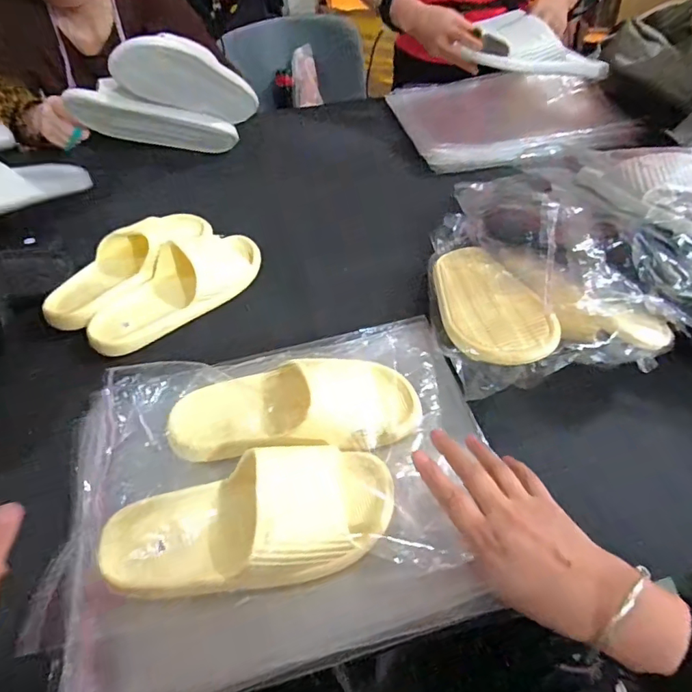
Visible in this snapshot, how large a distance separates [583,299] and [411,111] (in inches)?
27.41

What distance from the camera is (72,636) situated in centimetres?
38.1

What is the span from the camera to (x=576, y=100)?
969mm

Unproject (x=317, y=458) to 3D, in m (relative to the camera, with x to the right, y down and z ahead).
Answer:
(-0.026, 0.104, 0.445)

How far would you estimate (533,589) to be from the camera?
0.33 metres

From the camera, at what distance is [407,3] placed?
86.7 cm

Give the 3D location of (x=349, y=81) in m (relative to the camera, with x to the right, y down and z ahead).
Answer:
(0.010, -0.818, 1.498)

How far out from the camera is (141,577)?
390mm

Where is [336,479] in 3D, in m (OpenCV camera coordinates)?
(-0.008, 0.122, 0.441)

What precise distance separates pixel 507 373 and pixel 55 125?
838 millimetres

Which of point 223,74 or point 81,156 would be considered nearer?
point 223,74

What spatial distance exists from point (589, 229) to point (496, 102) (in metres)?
0.57

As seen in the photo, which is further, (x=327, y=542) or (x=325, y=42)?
(x=325, y=42)

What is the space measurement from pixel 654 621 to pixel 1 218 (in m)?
0.83

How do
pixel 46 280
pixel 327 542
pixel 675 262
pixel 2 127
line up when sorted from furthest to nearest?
1. pixel 2 127
2. pixel 46 280
3. pixel 675 262
4. pixel 327 542

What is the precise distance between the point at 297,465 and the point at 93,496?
0.20 metres

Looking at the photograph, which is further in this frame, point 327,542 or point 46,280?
point 46,280

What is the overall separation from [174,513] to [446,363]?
0.30 m

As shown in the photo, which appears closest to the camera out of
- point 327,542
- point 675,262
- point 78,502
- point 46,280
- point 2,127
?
point 327,542

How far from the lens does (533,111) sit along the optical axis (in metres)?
1.00

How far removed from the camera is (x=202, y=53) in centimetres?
71.7

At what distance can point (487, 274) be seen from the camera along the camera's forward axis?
581mm

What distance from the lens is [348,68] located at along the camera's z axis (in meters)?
1.48
